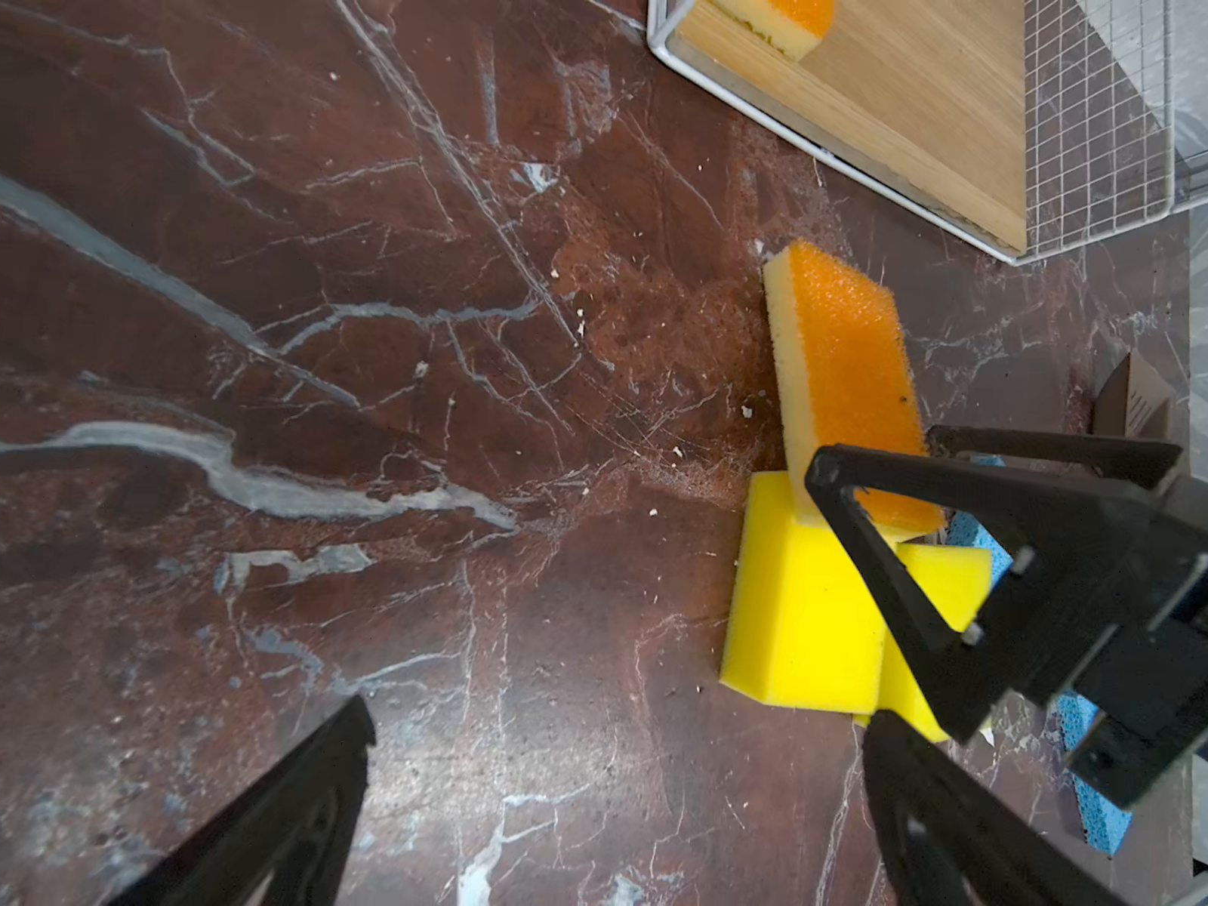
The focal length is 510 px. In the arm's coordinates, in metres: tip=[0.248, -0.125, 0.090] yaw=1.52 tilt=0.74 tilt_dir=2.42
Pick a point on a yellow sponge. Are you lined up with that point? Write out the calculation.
Yellow sponge: at (805, 655)
Spot straight below the gripper: (481, 638)
Gap right in the image: about 0.123 m
Gap up in the image: about -0.016 m
Image right, in the arm's axes = (cos(yaw), sin(yaw)) = (cos(1.52), sin(1.52)) = (0.051, 0.999)
Image up, in the arm's axes = (-sin(yaw), cos(yaw)) = (-0.999, 0.051)
Move = gap right * image right + gap up * image up = 0.123 * (0.051, 0.999) + (-0.016) * (-0.999, 0.051) = (0.022, 0.122) m
Target = tip + move = (0.248, -0.125) + (0.022, 0.122) = (0.270, -0.003) m
Length of the move = sqrt(0.022^2 + 0.122^2) = 0.124 m
Lined up (within 0.02 m)? 0.124 >= 0.02, so no
